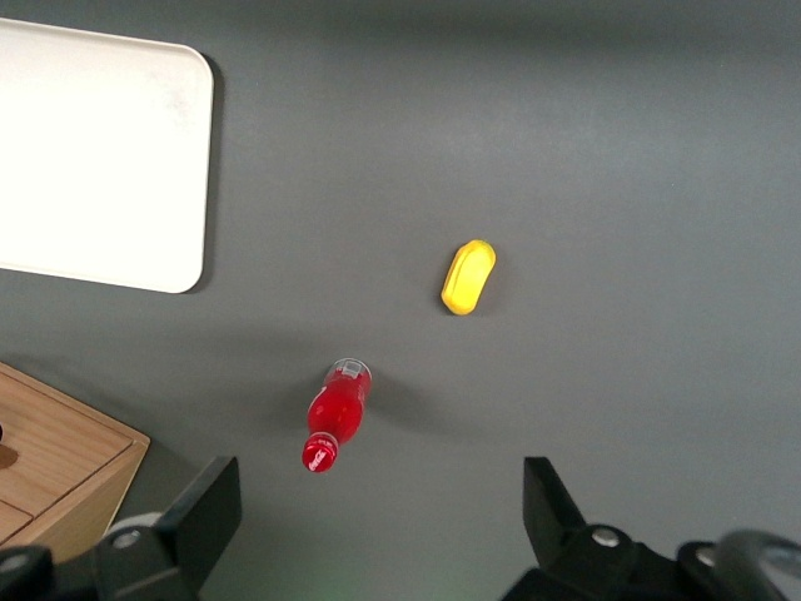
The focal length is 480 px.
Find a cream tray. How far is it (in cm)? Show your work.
Position in the image: (100, 150)
Endpoints: (94, 280), (108, 35)
Size in the image = sqrt((108 - 94)**2 + (280 - 35)**2) = 245 px
Actual size ~ 26.6 cm
Distance from the camera = focal length * actual size / size in the image = 480 * 26.6 / 245 = 52.1 cm
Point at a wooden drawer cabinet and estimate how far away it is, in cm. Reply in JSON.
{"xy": [56, 465], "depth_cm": 48.9}
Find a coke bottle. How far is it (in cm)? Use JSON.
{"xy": [338, 416], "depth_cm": 44.2}
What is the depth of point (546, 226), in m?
0.538
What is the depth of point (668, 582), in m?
0.090
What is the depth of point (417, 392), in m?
0.578
